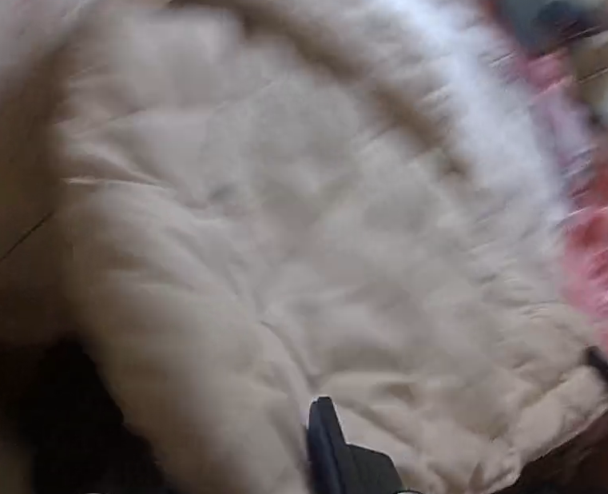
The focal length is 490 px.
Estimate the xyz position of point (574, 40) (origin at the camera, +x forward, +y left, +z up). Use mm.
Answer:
(1522, -1020, 782)

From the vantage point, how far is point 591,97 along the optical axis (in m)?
1.82

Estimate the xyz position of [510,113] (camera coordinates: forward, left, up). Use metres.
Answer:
(1.133, -0.524, 0.342)

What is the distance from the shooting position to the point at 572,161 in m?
1.22

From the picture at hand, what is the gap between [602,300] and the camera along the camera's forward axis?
1129 mm

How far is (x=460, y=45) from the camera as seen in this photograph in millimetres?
1014

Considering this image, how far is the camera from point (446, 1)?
105.1 centimetres

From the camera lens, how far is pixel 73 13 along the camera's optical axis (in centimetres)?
23.4

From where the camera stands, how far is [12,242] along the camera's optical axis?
0.26 meters

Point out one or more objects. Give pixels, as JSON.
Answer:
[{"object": "quilted cream jacket", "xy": [289, 206]}]

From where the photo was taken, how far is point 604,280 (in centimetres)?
116.1
